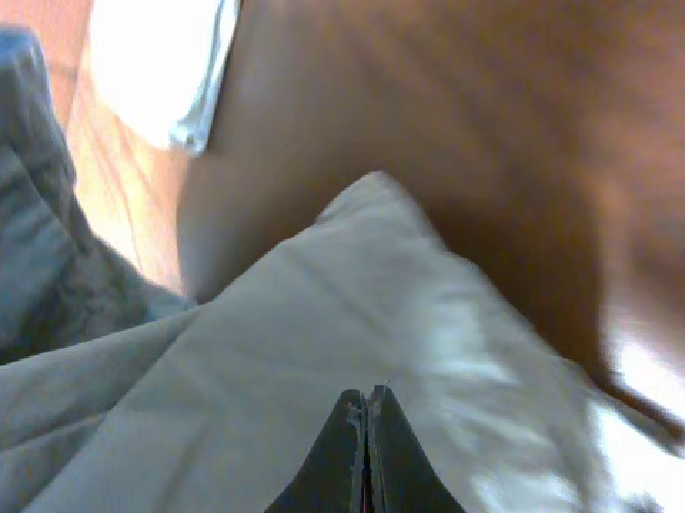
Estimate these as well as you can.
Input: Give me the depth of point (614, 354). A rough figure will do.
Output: 0.12 m
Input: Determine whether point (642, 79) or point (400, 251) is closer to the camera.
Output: point (642, 79)
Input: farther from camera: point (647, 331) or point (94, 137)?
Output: point (94, 137)
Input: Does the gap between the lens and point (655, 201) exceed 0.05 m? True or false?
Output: true
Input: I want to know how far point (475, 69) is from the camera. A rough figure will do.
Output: 0.15 m
